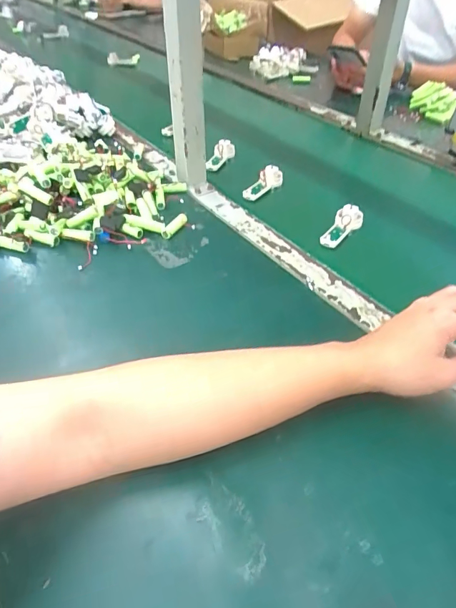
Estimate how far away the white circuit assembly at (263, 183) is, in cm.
71.6
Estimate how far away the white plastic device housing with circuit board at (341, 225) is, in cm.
61.8
